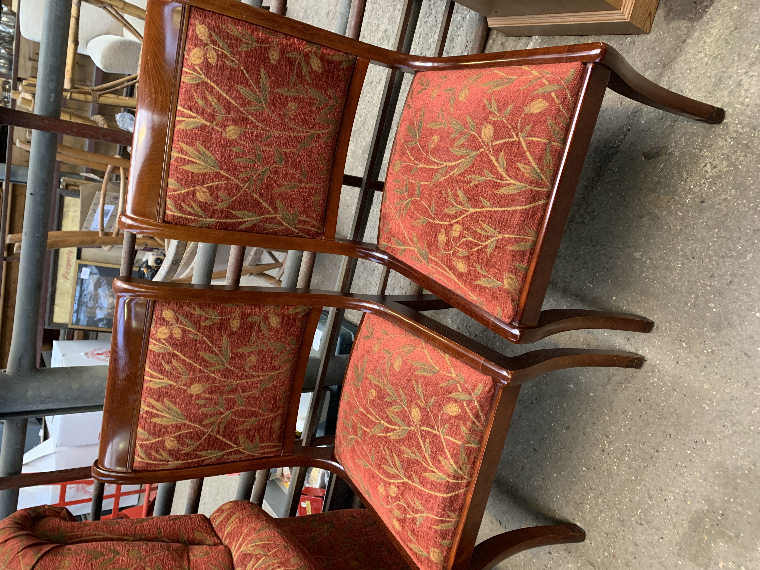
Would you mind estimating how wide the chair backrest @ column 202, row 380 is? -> 1.4 ft
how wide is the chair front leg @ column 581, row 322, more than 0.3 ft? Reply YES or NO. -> NO
